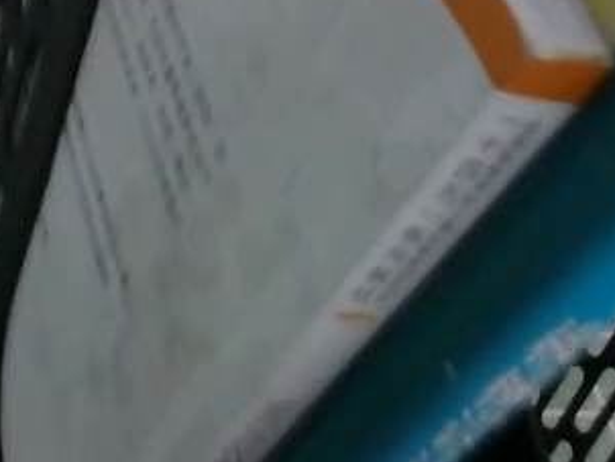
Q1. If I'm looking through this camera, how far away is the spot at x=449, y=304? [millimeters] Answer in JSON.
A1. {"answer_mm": 166}

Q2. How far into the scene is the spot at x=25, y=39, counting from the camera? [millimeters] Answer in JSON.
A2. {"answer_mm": 277}

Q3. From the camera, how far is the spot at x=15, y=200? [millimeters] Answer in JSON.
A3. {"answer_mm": 278}

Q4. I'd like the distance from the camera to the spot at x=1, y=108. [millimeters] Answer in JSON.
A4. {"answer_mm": 290}

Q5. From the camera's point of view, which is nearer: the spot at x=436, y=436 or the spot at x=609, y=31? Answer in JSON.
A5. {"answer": "spot at x=609, y=31"}

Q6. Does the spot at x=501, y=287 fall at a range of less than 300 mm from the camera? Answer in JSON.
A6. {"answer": true}

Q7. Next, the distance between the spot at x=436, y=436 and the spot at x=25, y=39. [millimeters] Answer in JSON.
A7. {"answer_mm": 150}

